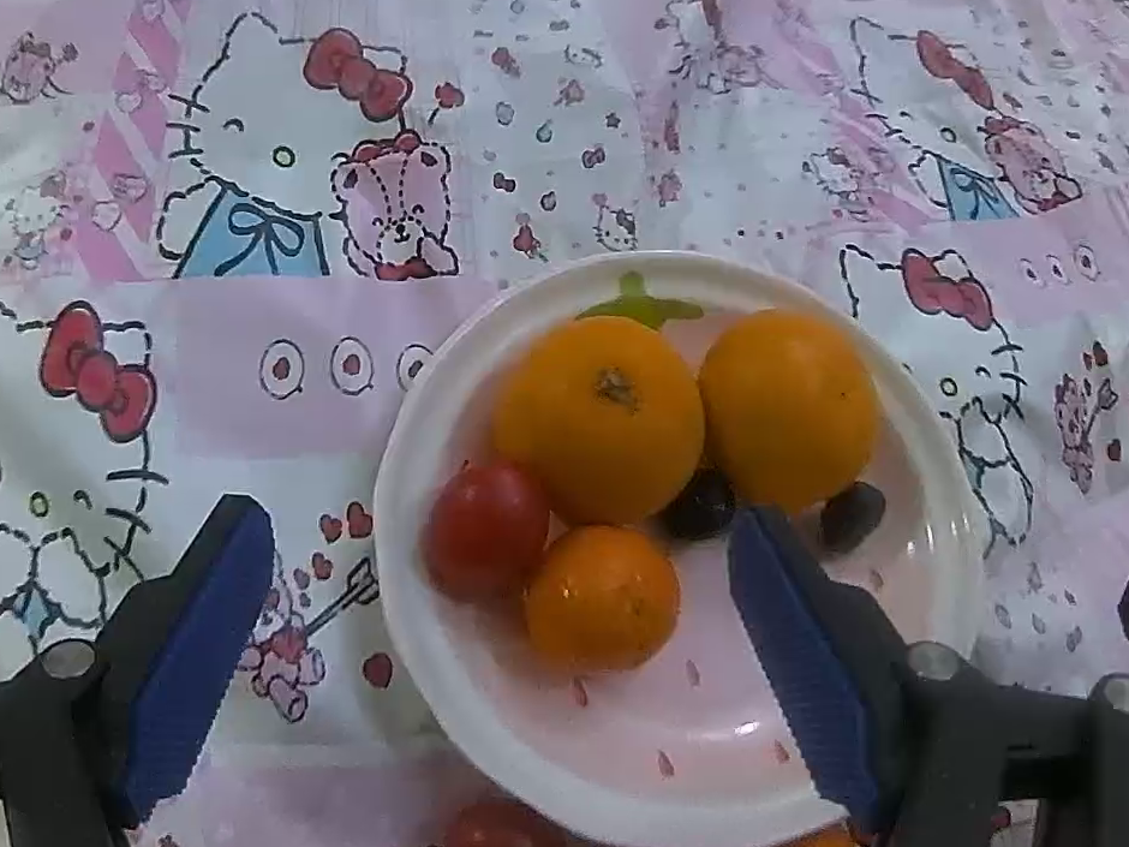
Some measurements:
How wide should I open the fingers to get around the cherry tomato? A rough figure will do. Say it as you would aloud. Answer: three centimetres
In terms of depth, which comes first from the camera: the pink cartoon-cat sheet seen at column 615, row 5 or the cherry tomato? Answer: the cherry tomato
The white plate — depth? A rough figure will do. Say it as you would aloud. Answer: seventeen centimetres
